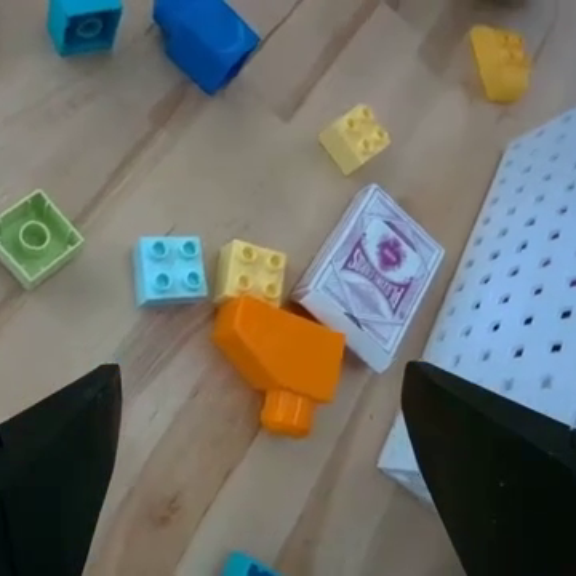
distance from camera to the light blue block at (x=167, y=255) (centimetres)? 25.5 centimetres
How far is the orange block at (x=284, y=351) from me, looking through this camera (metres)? 0.257 metres
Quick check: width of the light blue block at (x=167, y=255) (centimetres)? 3.4 centimetres
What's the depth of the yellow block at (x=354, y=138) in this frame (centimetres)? 32.4 centimetres
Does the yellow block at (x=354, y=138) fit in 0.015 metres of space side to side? No
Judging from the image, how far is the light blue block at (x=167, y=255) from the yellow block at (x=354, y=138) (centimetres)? 15.1 centimetres
